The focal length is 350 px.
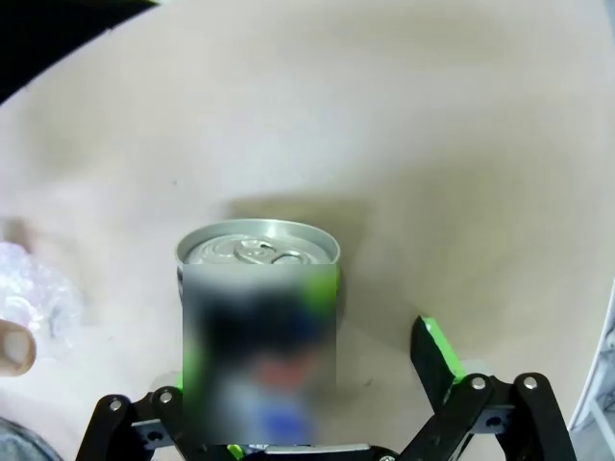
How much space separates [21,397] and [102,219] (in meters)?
0.25

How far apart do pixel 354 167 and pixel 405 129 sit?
0.072 ft

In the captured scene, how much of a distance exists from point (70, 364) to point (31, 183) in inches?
4.67

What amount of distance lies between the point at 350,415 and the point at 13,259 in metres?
0.20

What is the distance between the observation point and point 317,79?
0.11 m

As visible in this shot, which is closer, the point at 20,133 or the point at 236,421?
the point at 236,421

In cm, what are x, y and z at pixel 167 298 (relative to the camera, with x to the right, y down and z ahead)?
(-6.1, 2.5, 14.8)

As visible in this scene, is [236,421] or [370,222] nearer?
[236,421]

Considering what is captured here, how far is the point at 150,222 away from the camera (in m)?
0.14

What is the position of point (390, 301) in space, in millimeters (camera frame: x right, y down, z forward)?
(33, 23, 133)

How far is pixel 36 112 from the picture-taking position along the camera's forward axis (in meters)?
0.12

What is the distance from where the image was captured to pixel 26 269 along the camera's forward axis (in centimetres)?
15.0

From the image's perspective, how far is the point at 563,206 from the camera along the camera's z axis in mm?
109

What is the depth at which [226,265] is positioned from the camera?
0.11m

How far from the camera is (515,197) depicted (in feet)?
0.37

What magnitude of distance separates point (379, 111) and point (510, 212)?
2.39 inches

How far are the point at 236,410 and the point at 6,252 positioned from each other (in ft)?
0.53

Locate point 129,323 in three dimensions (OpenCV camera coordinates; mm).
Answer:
(-88, 41, 158)

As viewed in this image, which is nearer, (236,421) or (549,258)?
(236,421)

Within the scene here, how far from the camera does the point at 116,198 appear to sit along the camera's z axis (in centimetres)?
13.4

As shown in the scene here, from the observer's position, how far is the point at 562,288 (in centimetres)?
12.1
